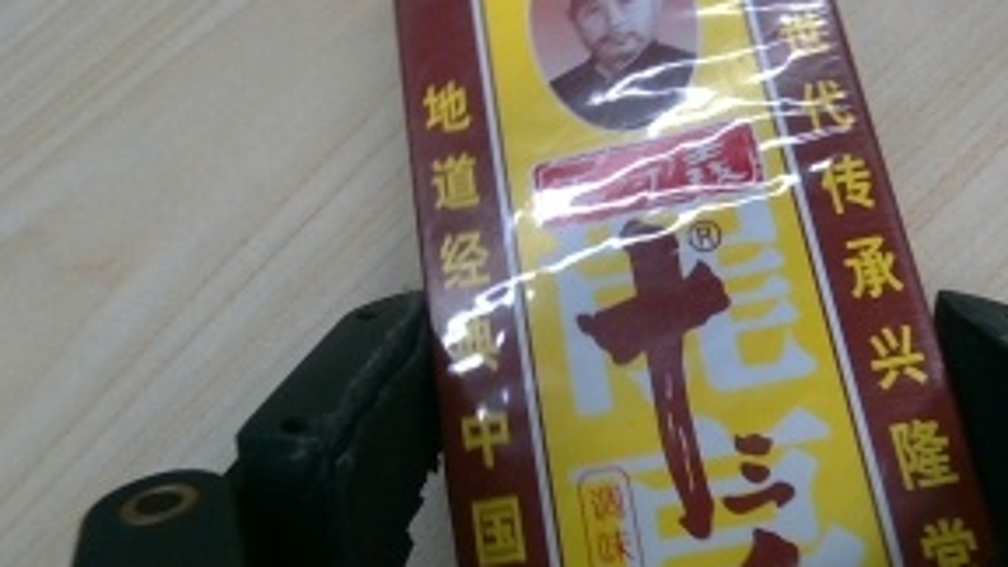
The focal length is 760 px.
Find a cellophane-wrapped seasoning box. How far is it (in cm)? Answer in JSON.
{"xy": [698, 383], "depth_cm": 8.9}
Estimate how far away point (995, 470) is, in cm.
7.7
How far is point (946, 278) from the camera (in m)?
0.11
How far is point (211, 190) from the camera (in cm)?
13.2
